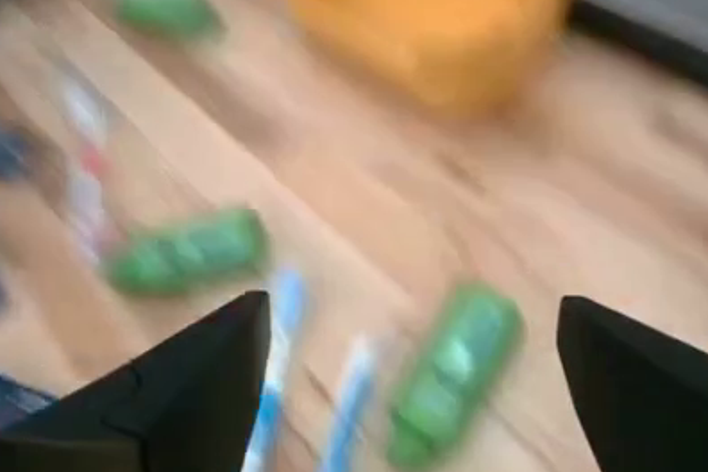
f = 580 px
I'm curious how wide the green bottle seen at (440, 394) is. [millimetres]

38 millimetres

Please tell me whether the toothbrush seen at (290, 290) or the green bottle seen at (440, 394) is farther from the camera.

That would be the toothbrush.

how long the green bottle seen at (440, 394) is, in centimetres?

close to 9.9 centimetres

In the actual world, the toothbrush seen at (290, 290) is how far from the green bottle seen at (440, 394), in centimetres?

10.7 centimetres

